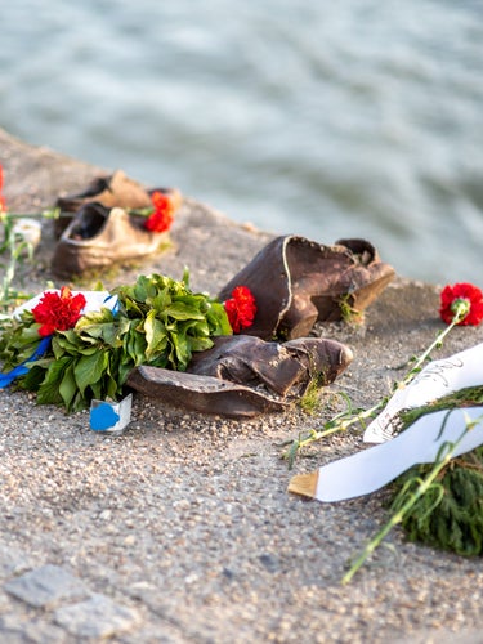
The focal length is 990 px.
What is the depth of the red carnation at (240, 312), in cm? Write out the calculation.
Endpoints: (239, 285), (239, 333)
Physical size ≈ 17.2 cm
Size in the image = 333 − 285 = 48 px
Depth = focal length × physical size / size in the image = 990 × 17.2 / 48 = 354.8 cm
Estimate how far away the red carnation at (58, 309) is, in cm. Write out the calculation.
Endpoints: (33, 318), (86, 301)
Physical size ≈ 18.9 cm
Size in the image = √((86 − 33)² + (318 − 301)²) = 56 px
Depth = focal length × physical size / size in the image = 990 × 18.9 / 56 = 334.1 cm
